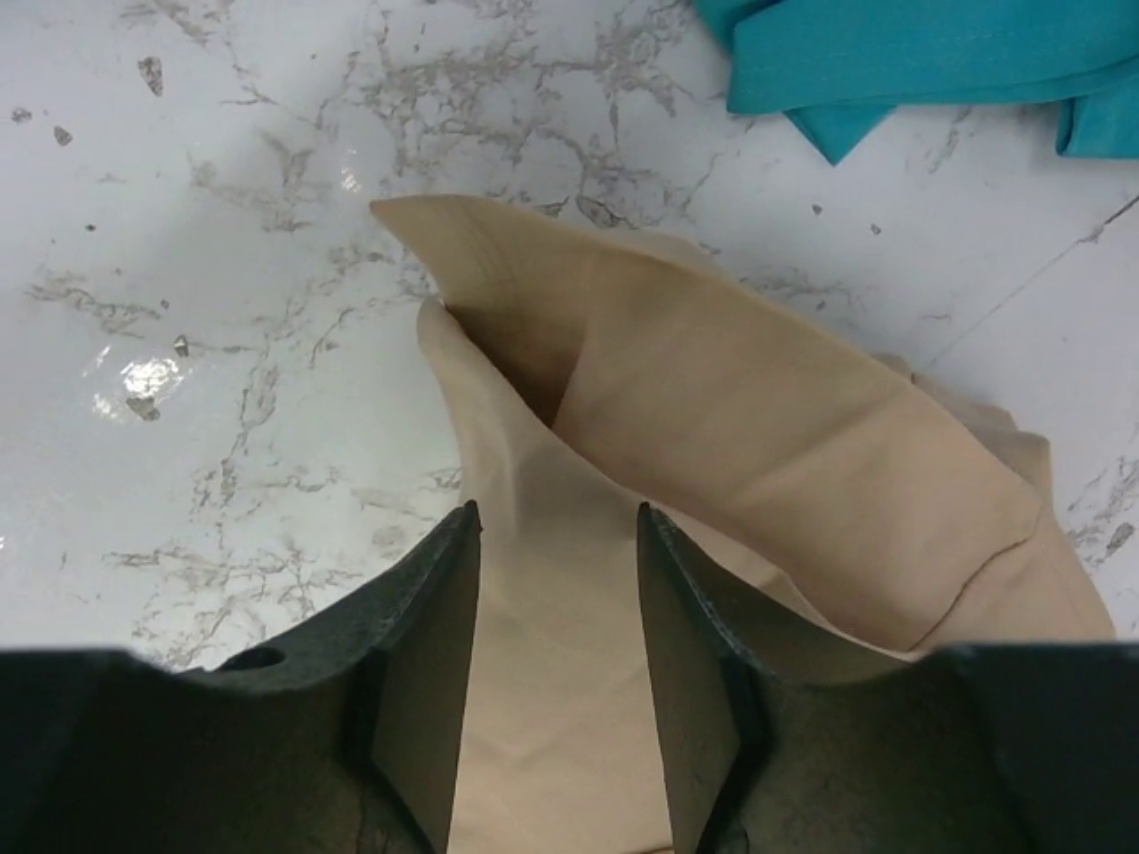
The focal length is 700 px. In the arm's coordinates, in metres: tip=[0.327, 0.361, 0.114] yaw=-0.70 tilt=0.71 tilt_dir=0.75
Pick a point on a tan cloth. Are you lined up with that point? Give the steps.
Tan cloth: at (611, 374)
Going straight down, the gripper lands at: (552, 509)
Gap right in the picture ≈ 0.015 m
Gap up in the picture ≈ 0.030 m
Picture right, in the arm's axes = (cos(yaw), sin(yaw)) = (cos(-0.70), sin(-0.70)) = (0.765, -0.644)
Picture up, in the arm's axes = (-sin(yaw), cos(yaw)) = (0.644, 0.765)
Move = gap right × picture right + gap up × picture up = 0.015 × (0.765, -0.644) + 0.030 × (0.644, 0.765) = (0.031, 0.013) m
New position = tip + move = (0.327, 0.361) + (0.031, 0.013) = (0.358, 0.374) m
Length of the move = √(0.031² + 0.013²) = 0.034 m
Lined up (within 0.02 m)? 0.034 ≥ 0.02, so no
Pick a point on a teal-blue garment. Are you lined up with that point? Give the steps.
Teal-blue garment: at (832, 63)
Going straight down, the gripper lands at: (552, 509)
Gap right in the picture ≈ 0.090 m
Gap up in the picture ≈ 0.119 m
Picture right, in the arm's axes = (cos(yaw), sin(yaw)) = (cos(-0.70), sin(-0.70)) = (0.765, -0.644)
Picture up, in the arm's axes = (-sin(yaw), cos(yaw)) = (0.644, 0.765)
Move = gap right × picture right + gap up × picture up = 0.090 × (0.765, -0.644) + 0.119 × (0.644, 0.765) = (0.145, 0.033) m
New position = tip + move = (0.327, 0.361) + (0.145, 0.033) = (0.472, 0.394) m
Length of the move = √(0.145² + 0.033²) = 0.149 m
Lined up (within 0.02 m)? 0.149 ≥ 0.02, so no
